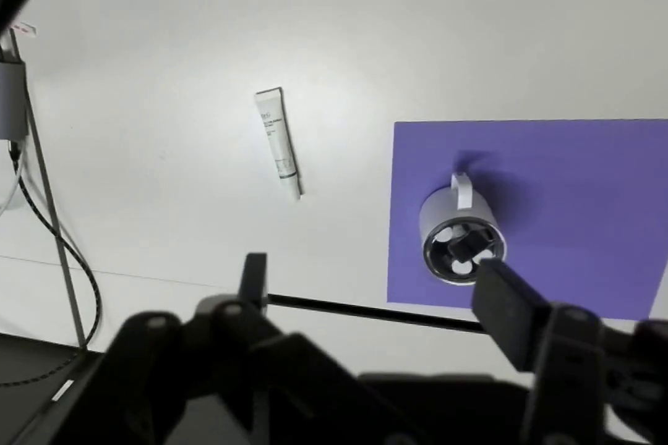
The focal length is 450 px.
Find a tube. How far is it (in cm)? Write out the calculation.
Pixel: (276, 133)
Edges: (267, 89), (288, 194)
Size in pixels = √((288 − 267)² + (194 − 89)²) = 107 px
Actual size ≈ 13.3 cm
Depth = focal length × actual size ÷ size in pixels = 450 × 13.3 ÷ 107 = 55.9 cm
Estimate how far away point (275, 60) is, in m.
0.54
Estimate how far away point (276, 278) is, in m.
0.68
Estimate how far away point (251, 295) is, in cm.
13.1
